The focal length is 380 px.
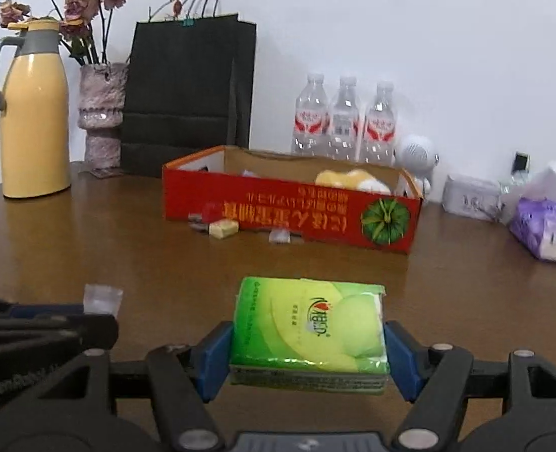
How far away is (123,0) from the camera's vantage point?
0.62 meters

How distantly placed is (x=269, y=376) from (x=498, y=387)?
7.9cm

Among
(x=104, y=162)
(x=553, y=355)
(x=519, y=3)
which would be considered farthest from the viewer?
(x=104, y=162)

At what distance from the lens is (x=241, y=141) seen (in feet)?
2.54

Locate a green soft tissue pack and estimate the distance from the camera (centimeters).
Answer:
(309, 323), 13.8 centimeters

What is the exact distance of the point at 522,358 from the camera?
0.247ft

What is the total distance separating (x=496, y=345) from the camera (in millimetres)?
264

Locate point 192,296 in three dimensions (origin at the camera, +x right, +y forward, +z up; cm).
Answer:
(-7.5, 31.7, -6.1)

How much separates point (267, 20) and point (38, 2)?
712mm

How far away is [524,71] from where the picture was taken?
60.3 centimetres

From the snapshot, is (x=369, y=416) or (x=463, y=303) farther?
(x=463, y=303)

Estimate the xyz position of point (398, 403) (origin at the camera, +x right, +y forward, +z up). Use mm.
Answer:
(75, 209, -112)

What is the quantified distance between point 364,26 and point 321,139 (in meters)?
0.26

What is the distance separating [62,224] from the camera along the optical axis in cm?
45.7

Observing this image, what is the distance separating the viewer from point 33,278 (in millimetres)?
317

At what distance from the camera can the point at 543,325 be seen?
0.29 metres

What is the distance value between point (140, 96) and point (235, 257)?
0.50 meters

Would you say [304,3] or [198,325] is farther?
[304,3]
